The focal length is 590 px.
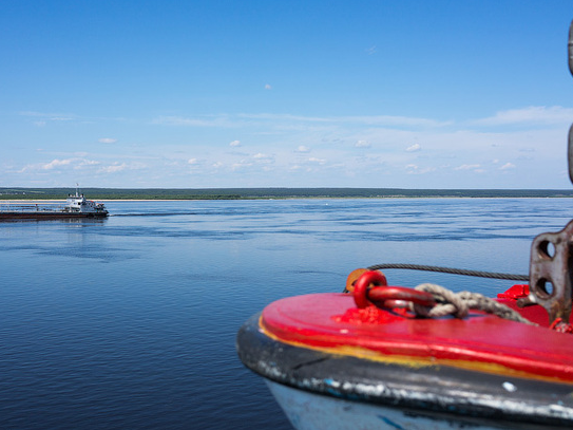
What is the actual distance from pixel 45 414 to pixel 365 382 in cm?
953

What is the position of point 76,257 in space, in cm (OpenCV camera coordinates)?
(-1317, 266, 3601)

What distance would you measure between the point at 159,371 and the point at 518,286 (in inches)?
319

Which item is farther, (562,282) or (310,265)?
(310,265)

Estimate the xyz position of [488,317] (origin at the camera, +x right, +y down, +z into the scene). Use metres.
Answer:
(1.16, 0.59, 3.48)

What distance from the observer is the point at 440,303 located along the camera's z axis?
3.46 m

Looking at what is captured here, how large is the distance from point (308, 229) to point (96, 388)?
47700 mm

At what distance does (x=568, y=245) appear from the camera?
144 inches

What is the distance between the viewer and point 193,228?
201 ft

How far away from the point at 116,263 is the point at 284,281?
1153cm

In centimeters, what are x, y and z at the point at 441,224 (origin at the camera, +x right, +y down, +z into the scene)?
(1799, 112, 6959)

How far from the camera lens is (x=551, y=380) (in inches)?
111

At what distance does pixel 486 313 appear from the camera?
3.60 meters

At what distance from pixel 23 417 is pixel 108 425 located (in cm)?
161

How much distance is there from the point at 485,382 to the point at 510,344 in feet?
0.81

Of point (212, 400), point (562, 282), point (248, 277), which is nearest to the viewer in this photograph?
point (562, 282)

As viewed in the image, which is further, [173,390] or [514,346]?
[173,390]

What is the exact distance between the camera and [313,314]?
11.6ft

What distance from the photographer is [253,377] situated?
518 inches

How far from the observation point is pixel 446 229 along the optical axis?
59.9 metres

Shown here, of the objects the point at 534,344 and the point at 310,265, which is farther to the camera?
the point at 310,265

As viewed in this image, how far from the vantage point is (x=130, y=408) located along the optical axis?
11117 millimetres

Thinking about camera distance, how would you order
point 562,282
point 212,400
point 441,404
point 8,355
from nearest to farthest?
point 441,404
point 562,282
point 212,400
point 8,355
